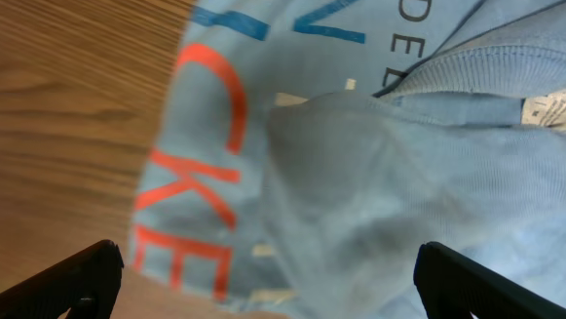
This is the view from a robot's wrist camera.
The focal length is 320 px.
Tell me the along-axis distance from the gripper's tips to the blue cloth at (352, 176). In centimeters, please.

That'd be 5.2 cm.

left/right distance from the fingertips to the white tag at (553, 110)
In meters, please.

Around 0.120 m right.

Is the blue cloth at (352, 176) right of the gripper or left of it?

It's right for the blue cloth at (352, 176).

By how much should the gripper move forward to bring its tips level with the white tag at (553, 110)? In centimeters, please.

5.5 cm from the fingertips.

